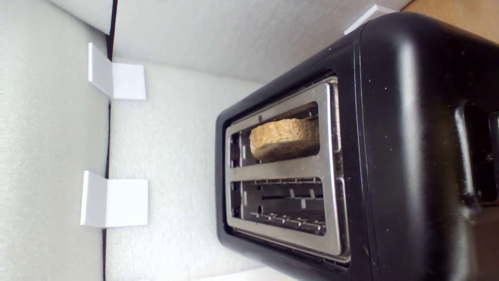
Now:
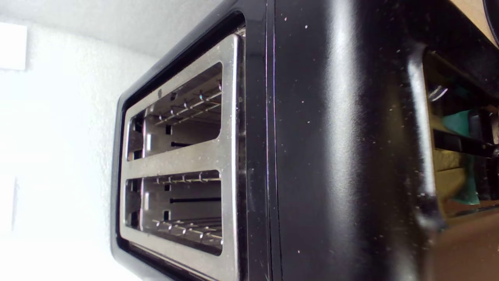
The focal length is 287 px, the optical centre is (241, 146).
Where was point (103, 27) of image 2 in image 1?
[198, 60]
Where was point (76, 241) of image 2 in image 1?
[192, 228]
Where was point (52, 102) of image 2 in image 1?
[167, 123]
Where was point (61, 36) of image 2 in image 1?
[167, 70]
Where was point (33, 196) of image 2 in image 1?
[162, 194]
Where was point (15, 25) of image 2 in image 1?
[135, 64]
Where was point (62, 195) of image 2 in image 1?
[180, 193]
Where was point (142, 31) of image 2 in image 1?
[227, 60]
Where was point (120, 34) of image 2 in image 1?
[210, 64]
